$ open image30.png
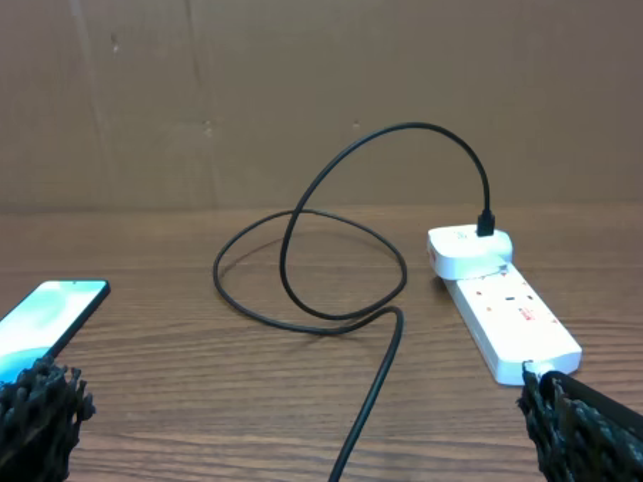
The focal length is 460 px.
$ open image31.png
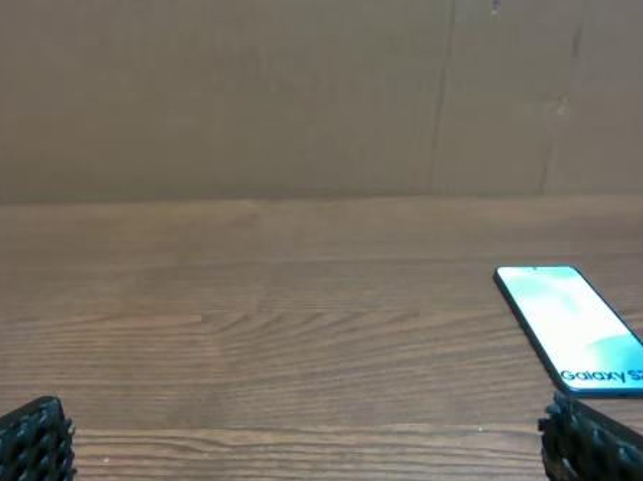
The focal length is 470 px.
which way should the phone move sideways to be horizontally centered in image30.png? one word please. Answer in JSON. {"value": "right"}
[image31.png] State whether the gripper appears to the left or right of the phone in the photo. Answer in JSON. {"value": "left"}
